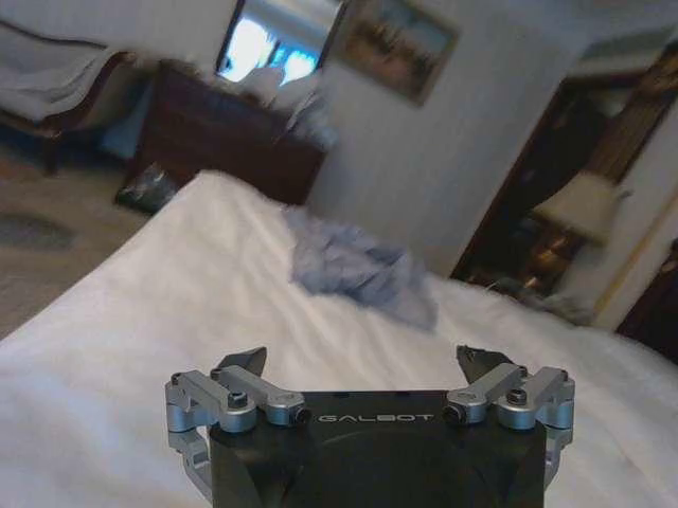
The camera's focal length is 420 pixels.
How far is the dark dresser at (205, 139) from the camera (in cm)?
268.8
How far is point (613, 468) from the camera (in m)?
0.772
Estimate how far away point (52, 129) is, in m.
2.353
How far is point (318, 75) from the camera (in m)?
2.869
